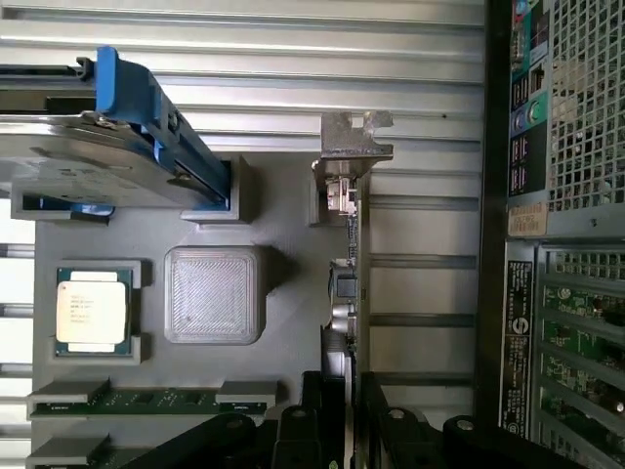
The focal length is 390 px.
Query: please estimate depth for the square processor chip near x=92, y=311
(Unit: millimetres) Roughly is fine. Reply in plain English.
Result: From the lens, the square processor chip near x=92, y=311 is about 233 millimeters away.
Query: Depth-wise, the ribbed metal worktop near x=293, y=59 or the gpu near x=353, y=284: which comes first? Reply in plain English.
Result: For the ribbed metal worktop near x=293, y=59 versus the gpu near x=353, y=284, closer to the camera is the gpu.
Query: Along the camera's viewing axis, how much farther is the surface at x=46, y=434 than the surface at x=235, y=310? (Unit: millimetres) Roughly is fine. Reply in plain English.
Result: The surface at x=46, y=434 is more remote from the camera than the surface at x=235, y=310 by 133 millimeters.
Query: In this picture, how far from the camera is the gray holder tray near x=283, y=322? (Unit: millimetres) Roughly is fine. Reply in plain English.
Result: The photo places the gray holder tray near x=283, y=322 at a depth of 251 millimeters.
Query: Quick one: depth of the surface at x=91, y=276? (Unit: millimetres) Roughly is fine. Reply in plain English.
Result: The distance from the camera to the surface at x=91, y=276 comes out to 236 millimeters.
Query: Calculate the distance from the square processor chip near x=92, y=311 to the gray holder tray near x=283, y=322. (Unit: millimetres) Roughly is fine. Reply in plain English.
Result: A straight line from the square processor chip near x=92, y=311 to the gray holder tray near x=283, y=322 would be 118 millimeters long.
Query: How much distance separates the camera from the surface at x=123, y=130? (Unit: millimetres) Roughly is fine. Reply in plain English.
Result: The z-distance from the camera to the surface at x=123, y=130 is 109 millimeters.
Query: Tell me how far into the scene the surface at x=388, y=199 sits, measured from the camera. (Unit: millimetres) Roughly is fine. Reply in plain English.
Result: Looking through the camera, the surface at x=388, y=199 is about 260 millimeters away.
